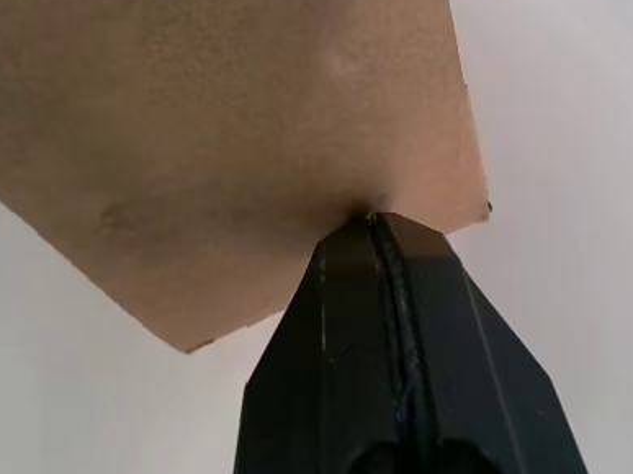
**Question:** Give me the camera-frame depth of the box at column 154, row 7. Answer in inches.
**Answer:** 2.5 inches

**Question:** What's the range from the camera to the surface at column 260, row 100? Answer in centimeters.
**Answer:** 7.5 centimeters

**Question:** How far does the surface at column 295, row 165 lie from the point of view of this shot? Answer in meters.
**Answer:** 0.083 meters

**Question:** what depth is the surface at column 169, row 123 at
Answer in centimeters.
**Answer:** 7.3 centimeters

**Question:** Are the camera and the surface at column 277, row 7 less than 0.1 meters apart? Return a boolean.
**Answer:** true

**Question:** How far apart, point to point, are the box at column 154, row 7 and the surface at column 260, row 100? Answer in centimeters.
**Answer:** 1.6 centimeters

